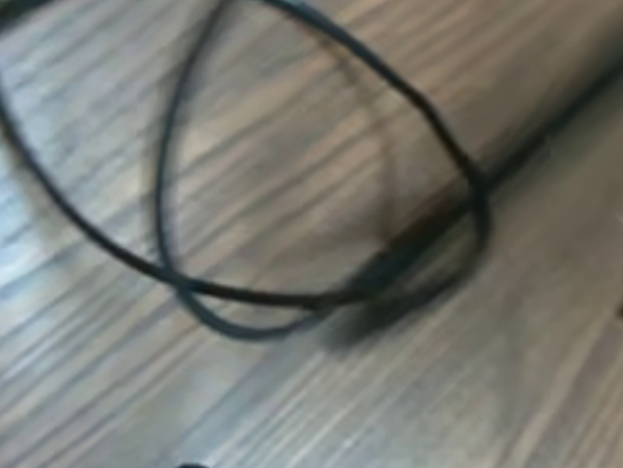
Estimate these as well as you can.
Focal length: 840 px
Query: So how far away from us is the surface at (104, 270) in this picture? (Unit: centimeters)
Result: 26.6
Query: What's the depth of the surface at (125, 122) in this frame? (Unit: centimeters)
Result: 27.1
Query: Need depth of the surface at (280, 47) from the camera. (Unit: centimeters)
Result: 29.3
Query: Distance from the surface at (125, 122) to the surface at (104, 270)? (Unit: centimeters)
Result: 4.5
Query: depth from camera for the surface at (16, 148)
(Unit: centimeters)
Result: 25.8
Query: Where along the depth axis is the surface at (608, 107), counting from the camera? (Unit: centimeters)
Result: 35.4
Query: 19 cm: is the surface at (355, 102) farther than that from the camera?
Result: yes
